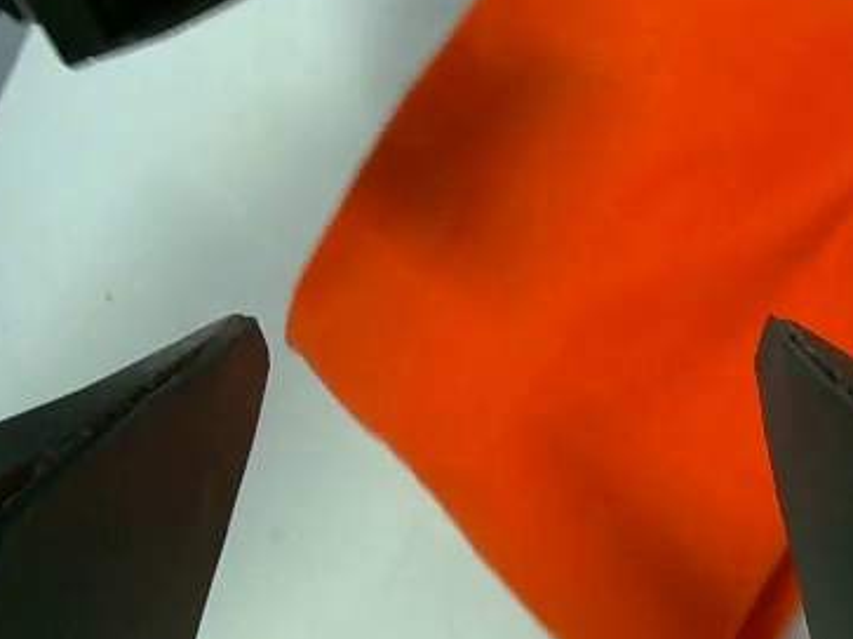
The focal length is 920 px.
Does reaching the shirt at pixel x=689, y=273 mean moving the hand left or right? right
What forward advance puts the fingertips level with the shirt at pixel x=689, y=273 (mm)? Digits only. 81
